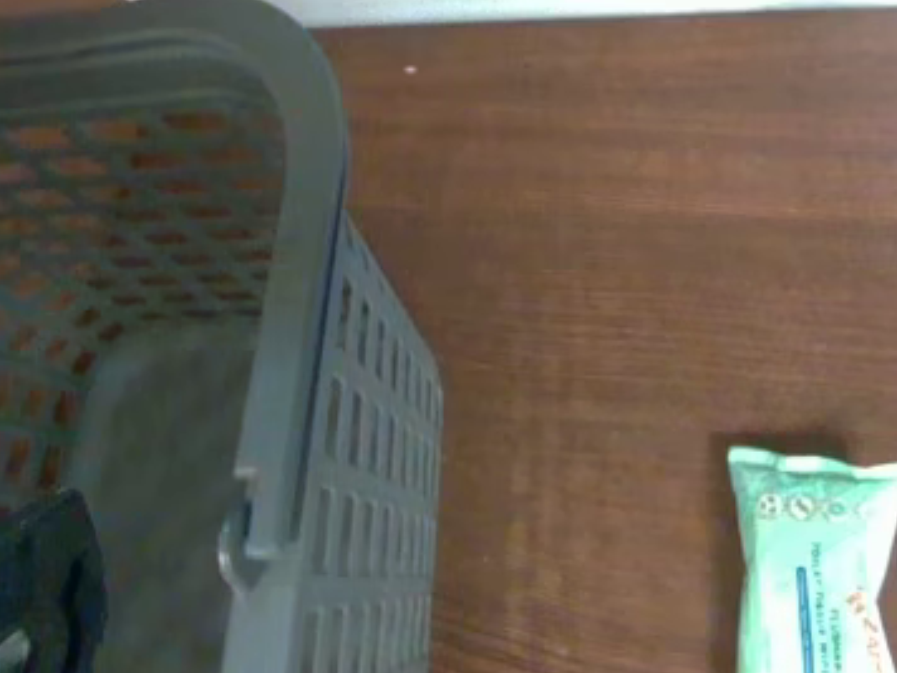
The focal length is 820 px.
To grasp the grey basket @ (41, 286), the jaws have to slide left.
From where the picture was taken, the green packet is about 396 mm away.
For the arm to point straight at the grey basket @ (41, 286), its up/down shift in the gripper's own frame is 152 mm down.
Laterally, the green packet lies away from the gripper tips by 152 mm right.
